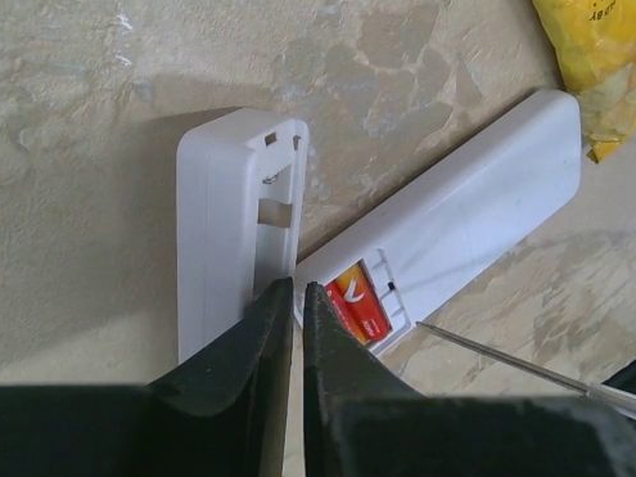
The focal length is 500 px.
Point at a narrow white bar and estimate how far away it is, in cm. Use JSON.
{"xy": [220, 230], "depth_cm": 12.4}
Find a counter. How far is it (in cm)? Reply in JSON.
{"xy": [62, 52], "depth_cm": 11.0}
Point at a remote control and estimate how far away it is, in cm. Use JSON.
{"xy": [472, 211], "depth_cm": 18.5}
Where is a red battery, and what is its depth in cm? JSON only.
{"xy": [356, 302], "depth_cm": 17.2}
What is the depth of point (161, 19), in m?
0.118
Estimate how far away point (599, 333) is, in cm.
35.5
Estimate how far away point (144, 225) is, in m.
0.138
